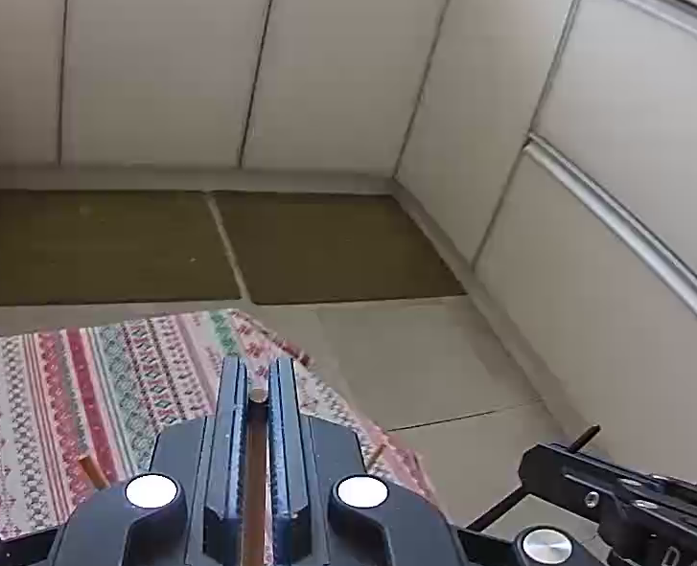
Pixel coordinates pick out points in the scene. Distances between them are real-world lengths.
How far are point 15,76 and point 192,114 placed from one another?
38.7cm

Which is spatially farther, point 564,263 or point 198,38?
point 198,38

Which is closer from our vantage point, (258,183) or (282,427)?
(282,427)

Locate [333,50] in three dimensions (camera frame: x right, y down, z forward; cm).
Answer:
(-2.4, -50.2, 121.5)

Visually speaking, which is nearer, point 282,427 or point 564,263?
point 282,427

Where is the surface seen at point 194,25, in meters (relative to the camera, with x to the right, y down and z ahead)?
(-0.297, -0.510, 1.065)

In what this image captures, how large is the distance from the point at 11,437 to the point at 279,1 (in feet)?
3.189

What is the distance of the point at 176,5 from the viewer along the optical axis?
102.3 centimetres

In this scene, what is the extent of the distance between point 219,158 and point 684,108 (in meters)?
0.967

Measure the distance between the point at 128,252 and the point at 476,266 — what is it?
71.6cm

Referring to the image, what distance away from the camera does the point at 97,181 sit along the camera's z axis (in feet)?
3.999

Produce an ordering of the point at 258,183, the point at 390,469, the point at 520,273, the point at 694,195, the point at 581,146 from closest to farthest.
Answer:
the point at 390,469 → the point at 694,195 → the point at 581,146 → the point at 520,273 → the point at 258,183

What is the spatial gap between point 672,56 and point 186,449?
897mm

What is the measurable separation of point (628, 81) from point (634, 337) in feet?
1.298

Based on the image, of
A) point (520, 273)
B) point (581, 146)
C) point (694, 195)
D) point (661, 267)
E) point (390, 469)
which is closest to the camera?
point (390, 469)

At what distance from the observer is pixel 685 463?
75.3 centimetres

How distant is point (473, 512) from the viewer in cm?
86.5

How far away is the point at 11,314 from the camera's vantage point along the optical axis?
90.8cm

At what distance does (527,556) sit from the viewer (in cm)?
7.3

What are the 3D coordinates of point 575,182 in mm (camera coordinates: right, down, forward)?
(395, -164, 957)

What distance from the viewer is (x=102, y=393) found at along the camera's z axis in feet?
1.742

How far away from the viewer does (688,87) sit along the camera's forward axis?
72.1 cm

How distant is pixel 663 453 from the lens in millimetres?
793
